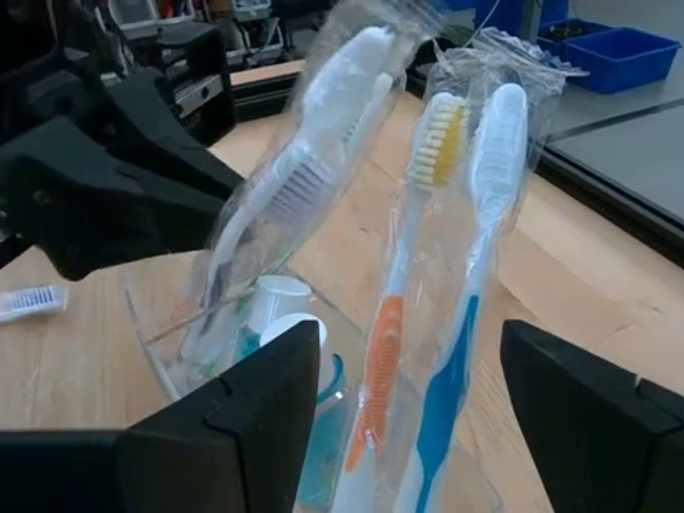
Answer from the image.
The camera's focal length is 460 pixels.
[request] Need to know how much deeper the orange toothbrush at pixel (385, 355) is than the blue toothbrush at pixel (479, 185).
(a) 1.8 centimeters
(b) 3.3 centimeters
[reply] b
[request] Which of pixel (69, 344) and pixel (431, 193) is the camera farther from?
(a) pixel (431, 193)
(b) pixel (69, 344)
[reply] b
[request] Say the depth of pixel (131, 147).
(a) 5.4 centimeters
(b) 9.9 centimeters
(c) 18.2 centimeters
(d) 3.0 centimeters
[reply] c
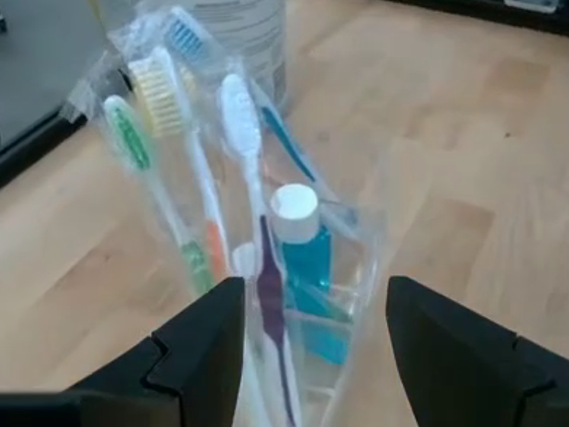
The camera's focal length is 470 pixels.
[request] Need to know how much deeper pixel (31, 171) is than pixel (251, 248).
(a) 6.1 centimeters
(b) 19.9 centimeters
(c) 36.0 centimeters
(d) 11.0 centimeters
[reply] b
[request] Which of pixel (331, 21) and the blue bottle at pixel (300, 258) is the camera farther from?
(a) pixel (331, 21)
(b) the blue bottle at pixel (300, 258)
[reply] a
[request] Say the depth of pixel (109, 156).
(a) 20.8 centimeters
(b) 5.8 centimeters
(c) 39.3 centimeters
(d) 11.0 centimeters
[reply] c
